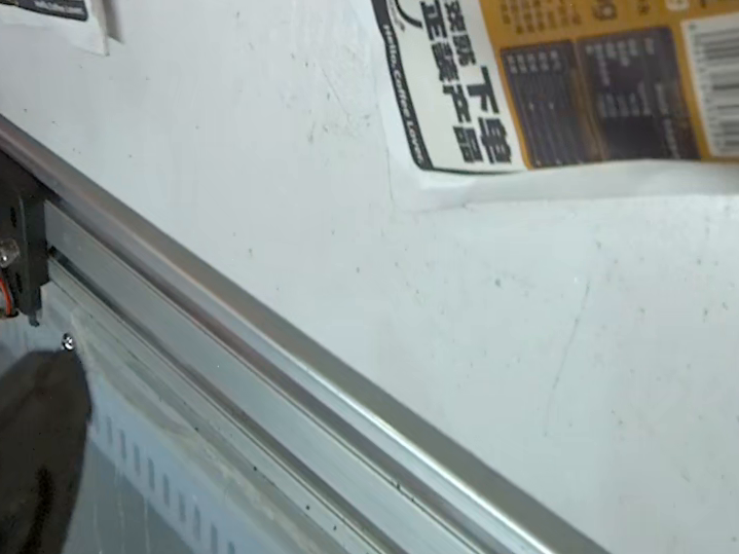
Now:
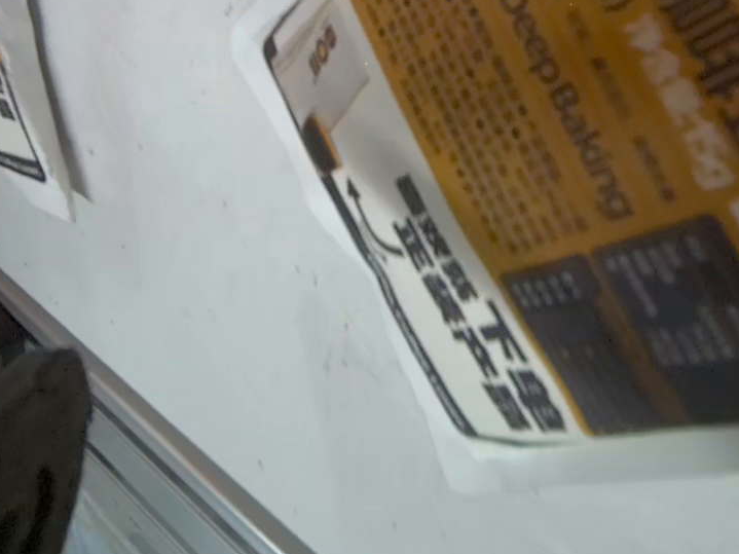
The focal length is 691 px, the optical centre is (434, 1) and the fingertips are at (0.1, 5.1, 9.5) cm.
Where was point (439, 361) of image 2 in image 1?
[421, 109]
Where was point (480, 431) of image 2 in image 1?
[436, 164]
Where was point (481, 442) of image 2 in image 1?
[433, 173]
